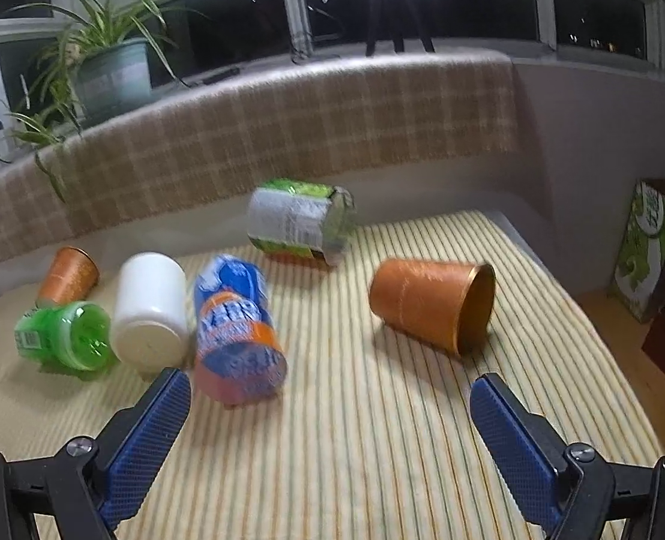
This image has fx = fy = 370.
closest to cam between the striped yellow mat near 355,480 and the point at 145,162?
The striped yellow mat near 355,480, I think.

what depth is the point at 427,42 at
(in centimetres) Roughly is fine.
42 centimetres, roughly.

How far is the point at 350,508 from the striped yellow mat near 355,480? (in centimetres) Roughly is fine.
Close to 2 centimetres.

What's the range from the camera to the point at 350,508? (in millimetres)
The depth is 186 millimetres.

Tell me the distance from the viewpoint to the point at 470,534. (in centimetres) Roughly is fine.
The depth is 16 centimetres.

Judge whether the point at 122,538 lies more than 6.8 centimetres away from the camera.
Yep.

